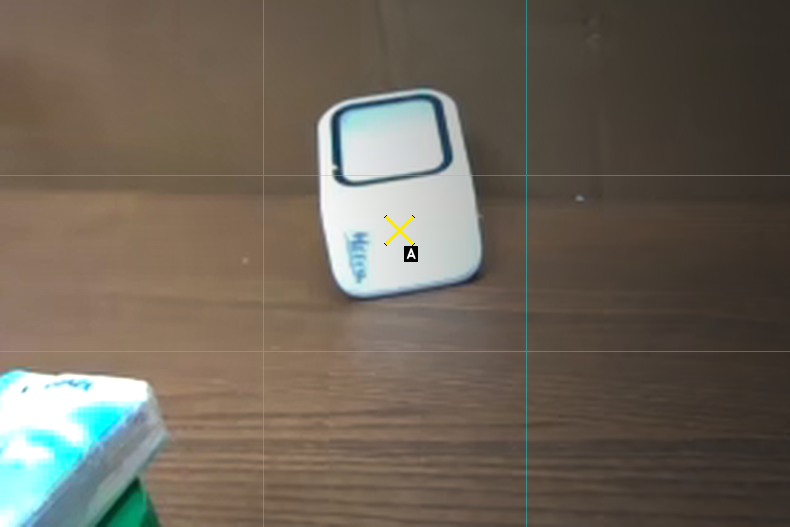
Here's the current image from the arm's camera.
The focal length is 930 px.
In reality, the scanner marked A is 0.091 m wide.
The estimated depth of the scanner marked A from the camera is 0.536 m.
